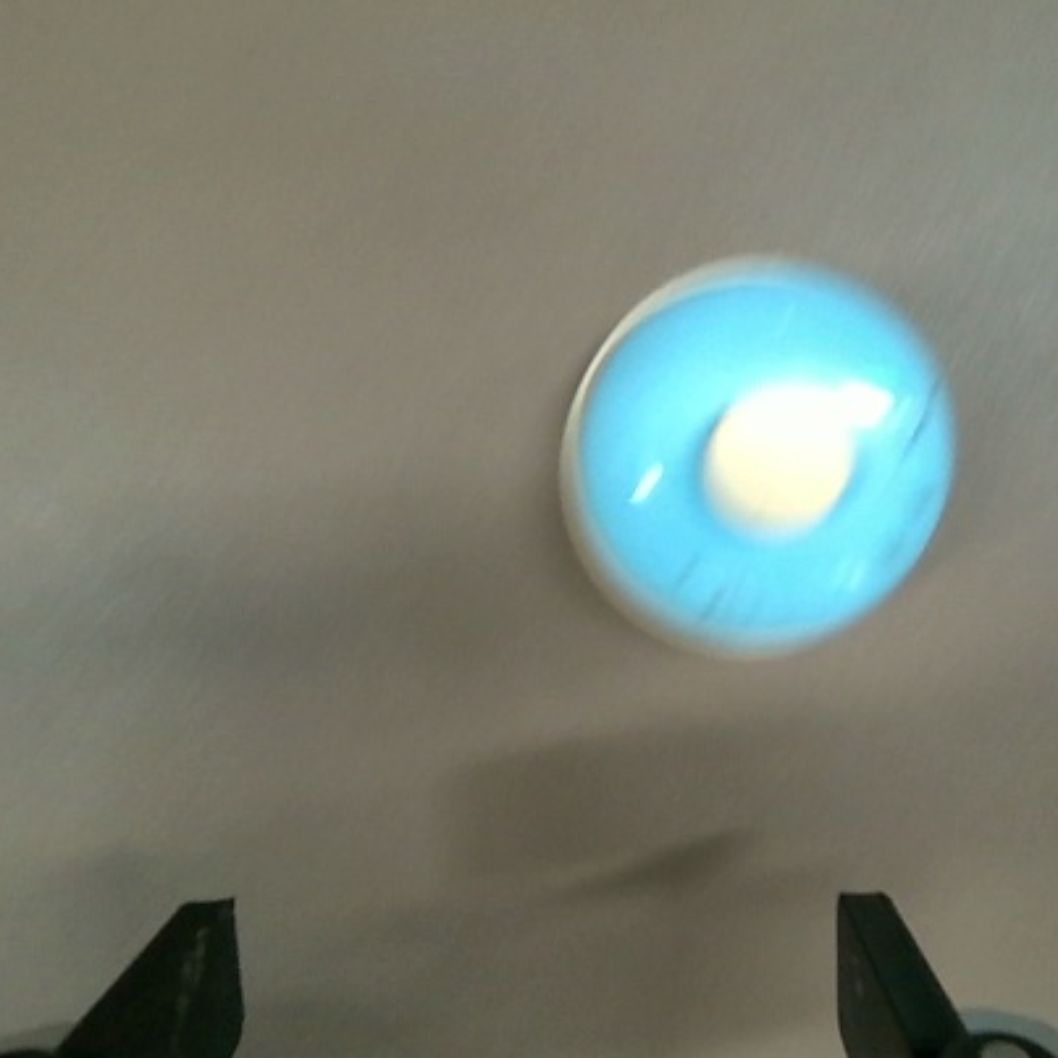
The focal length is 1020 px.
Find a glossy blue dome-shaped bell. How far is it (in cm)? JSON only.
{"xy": [760, 442], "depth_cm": 14.3}
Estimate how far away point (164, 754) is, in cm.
18.9
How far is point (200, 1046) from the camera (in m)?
0.134
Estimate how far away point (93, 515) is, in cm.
18.5
